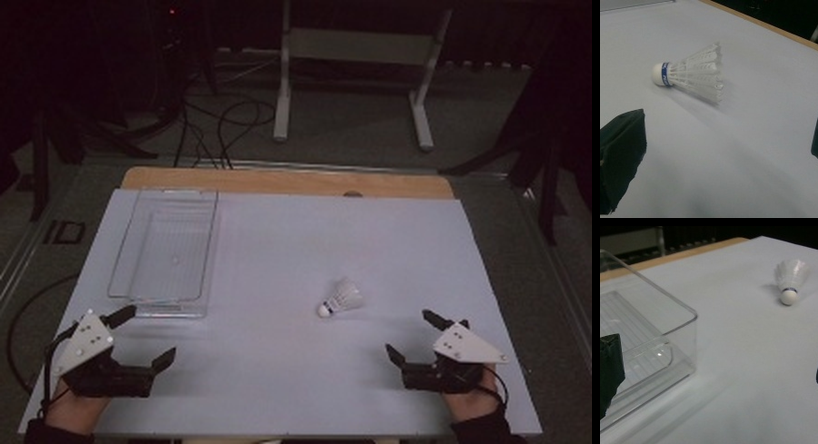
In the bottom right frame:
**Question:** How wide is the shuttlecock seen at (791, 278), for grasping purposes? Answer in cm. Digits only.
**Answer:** 4.7

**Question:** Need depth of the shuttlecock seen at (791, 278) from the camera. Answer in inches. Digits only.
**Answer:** 13.5

